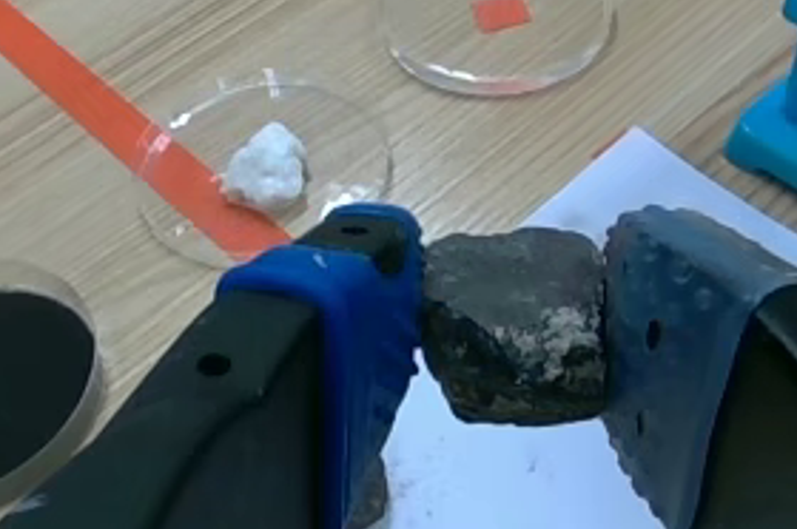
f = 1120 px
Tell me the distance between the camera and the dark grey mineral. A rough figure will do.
Approx. 14 cm.
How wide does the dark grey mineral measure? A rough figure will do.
Approx. 2 cm.
